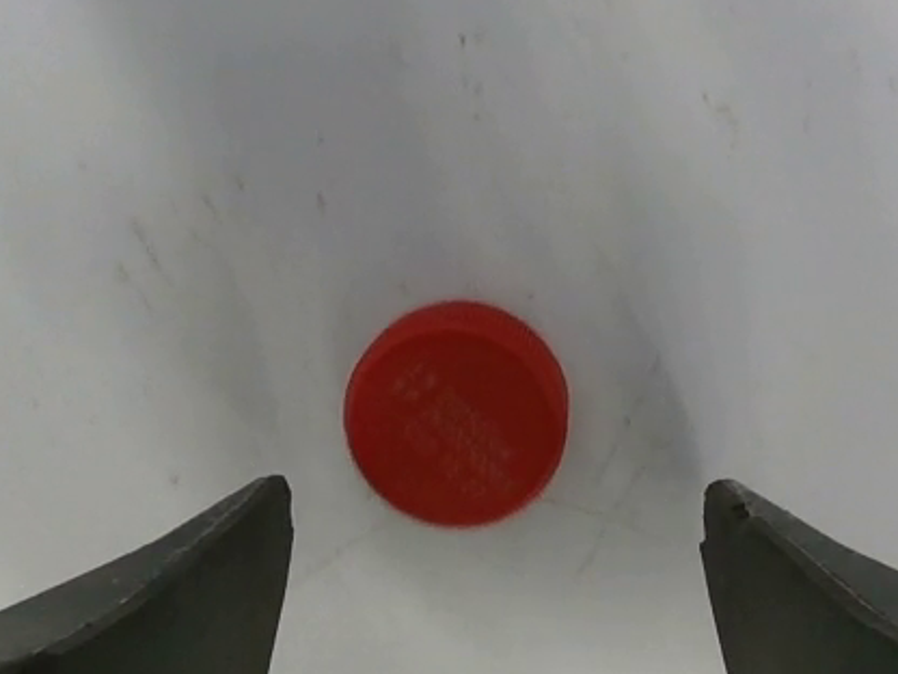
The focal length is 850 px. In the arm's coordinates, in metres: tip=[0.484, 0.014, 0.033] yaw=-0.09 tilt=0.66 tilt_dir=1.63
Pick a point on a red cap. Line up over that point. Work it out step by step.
Red cap: at (456, 407)
Where the gripper would land: (494, 498)
Offset right in the picture ~ -0.006 m
Offset up in the picture ~ 0.017 m
Picture right, in the arm's axes = (cos(yaw), sin(yaw)) = (cos(-0.09), sin(-0.09)) = (0.996, -0.090)
Picture up, in the arm's axes = (-sin(yaw), cos(yaw)) = (0.090, 0.996)
Move = offset right * picture right + offset up * picture up = -0.006 * (0.996, -0.090) + 0.017 * (0.090, 0.996) = (-0.004, 0.017) m
Target = tip + move = (0.484, 0.014) + (-0.004, 0.017) = (0.480, 0.031) m
Distance to move = sqrt((-0.004)**2 + 0.017**2) = 0.017 m
Lined up already (within 0.02 m)? 0.017 < 0.02, so yes
